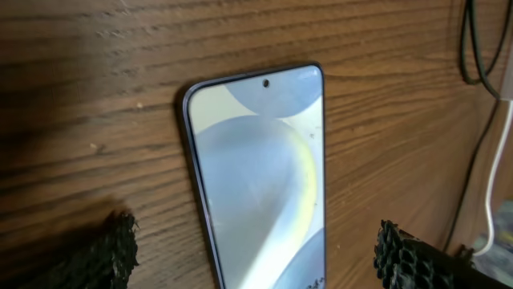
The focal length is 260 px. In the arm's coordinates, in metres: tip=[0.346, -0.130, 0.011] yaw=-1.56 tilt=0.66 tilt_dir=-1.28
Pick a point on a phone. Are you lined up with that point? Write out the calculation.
Phone: pixel (252, 120)
Spot straight below the gripper: (223, 210)
Error right in the picture ≈ 0.015 m
Error up in the picture ≈ 0.038 m
Picture right, in the arm's axes = (cos(yaw), sin(yaw)) = (cos(-1.56), sin(-1.56)) = (0.011, -1.000)
Picture up, in the arm's axes = (-sin(yaw), cos(yaw)) = (1.000, 0.011)
Move = error right · picture right + error up · picture up = 0.015 · (0.011, -1.000) + 0.038 · (1.000, 0.011) = (0.038, -0.015) m
Target = tip + move = (0.346, -0.130) + (0.038, -0.015) = (0.384, -0.145) m
Length of the move = √(0.038² + (-0.015)²) = 0.041 m
Lined up (within 0.02 m)? 0.041 ≥ 0.02, so no
